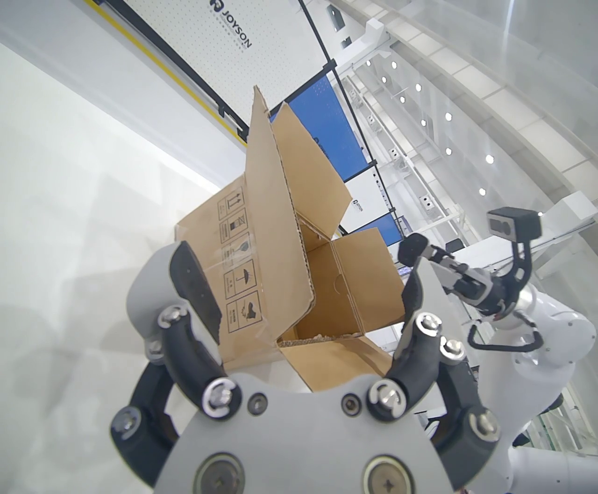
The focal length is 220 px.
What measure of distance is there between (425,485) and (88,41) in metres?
2.072

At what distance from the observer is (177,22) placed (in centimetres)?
154.3

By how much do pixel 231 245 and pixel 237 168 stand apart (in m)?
1.985

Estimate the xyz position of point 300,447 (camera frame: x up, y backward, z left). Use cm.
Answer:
(-4.6, -4.9, 0.1)

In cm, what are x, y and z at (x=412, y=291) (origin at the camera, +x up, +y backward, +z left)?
(-2.1, -10.5, -5.0)

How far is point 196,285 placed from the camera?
0.099 metres

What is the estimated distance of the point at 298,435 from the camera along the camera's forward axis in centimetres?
5.1

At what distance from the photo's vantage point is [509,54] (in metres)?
3.683

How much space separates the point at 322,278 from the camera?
54.9 cm

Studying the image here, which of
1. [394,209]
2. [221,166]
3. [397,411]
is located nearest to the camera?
[397,411]

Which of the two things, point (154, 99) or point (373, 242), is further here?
point (154, 99)

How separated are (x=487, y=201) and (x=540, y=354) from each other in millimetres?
6996

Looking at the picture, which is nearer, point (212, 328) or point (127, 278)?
point (212, 328)

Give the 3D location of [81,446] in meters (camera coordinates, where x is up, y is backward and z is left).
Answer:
(-0.177, -0.175, 0.200)

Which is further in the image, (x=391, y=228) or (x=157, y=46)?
(x=391, y=228)

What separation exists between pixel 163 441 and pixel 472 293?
1.168 ft

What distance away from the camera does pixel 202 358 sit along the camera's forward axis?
0.069 metres

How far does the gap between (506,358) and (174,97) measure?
7.542 ft

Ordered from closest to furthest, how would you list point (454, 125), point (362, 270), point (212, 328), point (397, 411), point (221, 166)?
point (397, 411), point (212, 328), point (362, 270), point (221, 166), point (454, 125)

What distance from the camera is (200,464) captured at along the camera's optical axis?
0.158 ft

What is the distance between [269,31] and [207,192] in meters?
2.061

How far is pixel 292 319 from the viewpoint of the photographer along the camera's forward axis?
7.02 inches

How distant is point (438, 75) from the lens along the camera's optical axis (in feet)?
17.054
